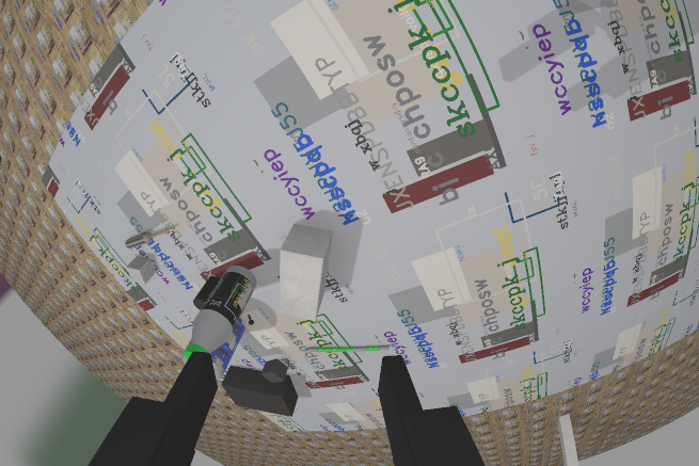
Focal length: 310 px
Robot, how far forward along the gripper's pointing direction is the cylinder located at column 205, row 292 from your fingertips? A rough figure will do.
30 centimeters in the pointing direction.
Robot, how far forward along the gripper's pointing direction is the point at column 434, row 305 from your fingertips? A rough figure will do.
26 centimeters in the pointing direction.
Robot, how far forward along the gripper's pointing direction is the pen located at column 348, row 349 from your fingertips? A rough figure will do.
32 centimeters in the pointing direction.
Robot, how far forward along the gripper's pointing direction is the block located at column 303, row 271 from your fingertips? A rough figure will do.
21 centimeters in the pointing direction.
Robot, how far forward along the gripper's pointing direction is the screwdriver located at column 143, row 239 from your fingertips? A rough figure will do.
32 centimeters in the pointing direction.
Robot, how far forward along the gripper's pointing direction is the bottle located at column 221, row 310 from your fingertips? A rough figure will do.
23 centimeters in the pointing direction.
